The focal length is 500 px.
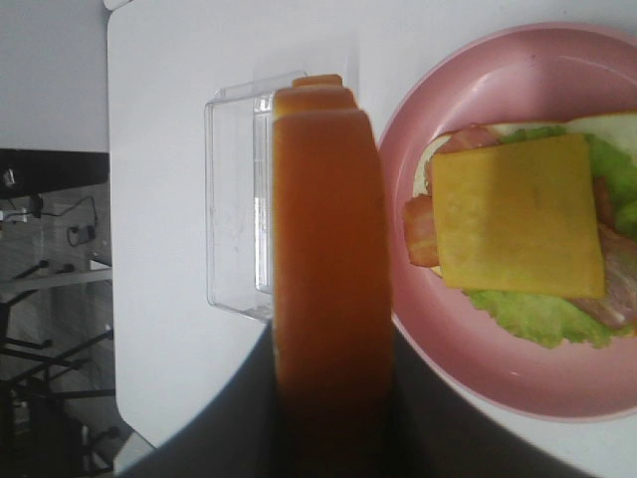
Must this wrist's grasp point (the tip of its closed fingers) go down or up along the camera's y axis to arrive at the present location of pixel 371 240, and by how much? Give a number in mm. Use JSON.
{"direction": "up", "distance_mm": 28}

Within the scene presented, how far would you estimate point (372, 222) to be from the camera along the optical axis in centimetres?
7.9

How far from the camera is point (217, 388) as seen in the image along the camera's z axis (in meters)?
0.556

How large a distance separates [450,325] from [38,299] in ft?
11.699

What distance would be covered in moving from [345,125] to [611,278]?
0.206 m

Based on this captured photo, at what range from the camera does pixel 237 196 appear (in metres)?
0.502

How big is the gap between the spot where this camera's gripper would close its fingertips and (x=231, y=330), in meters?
0.429

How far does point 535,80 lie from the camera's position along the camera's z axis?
0.931ft

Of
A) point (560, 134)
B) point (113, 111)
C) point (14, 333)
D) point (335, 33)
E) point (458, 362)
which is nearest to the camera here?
point (560, 134)

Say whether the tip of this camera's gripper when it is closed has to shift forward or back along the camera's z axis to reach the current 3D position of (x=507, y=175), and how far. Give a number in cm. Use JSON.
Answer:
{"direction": "forward", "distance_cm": 14.8}

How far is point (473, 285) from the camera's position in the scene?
288 mm

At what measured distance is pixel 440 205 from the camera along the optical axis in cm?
29.8

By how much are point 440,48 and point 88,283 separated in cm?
271.9

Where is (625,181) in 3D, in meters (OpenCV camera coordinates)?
(0.144, -0.018, 0.235)

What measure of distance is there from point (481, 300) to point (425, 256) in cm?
4.2

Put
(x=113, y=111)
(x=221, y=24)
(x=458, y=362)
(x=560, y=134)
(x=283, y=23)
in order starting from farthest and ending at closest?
(x=113, y=111)
(x=221, y=24)
(x=283, y=23)
(x=458, y=362)
(x=560, y=134)

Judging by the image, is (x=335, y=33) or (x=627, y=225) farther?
(x=335, y=33)

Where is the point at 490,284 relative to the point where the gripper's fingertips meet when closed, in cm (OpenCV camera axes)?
(9.7, 0.5, 16.2)

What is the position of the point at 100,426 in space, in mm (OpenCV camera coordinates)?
(-1053, 995, 2428)

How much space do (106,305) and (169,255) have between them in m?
2.124

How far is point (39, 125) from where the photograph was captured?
660 millimetres

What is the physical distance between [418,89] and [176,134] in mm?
363

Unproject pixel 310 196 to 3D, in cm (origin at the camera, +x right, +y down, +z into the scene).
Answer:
(-0.1, -0.4, 7.8)

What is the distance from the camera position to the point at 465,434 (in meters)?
0.069

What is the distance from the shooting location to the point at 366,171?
81 millimetres

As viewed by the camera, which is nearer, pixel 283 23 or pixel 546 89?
pixel 546 89

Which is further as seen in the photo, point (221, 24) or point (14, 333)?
point (14, 333)
